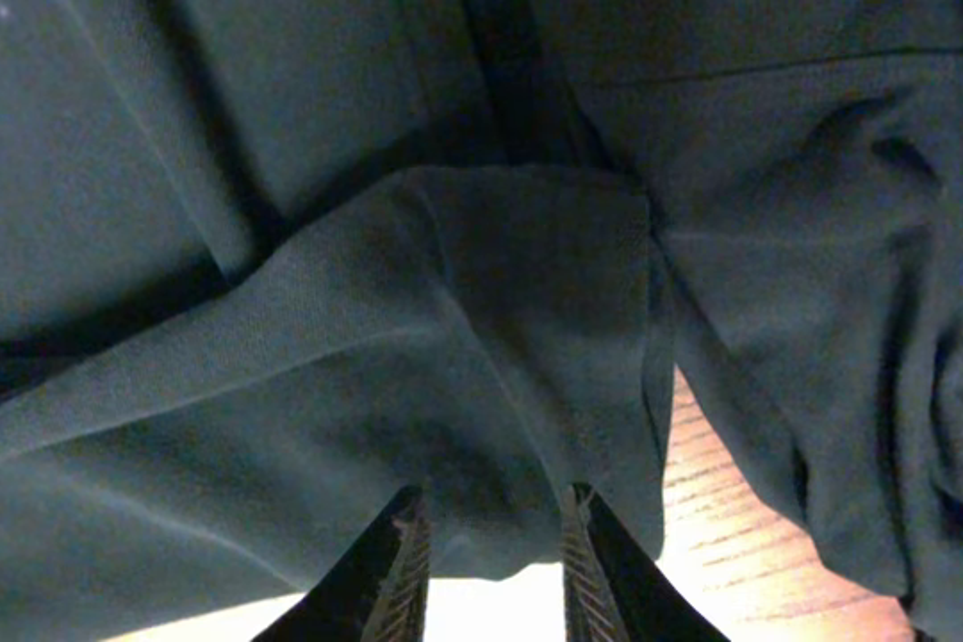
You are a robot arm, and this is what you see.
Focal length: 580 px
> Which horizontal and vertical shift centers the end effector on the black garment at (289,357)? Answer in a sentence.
To aim the arm at the black garment at (289,357), jog it 48 mm to the left and 7 mm up.
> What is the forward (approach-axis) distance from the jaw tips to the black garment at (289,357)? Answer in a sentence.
Along the gripper's pointing direction, the black garment at (289,357) lies ahead of the fingertips by 46 mm.
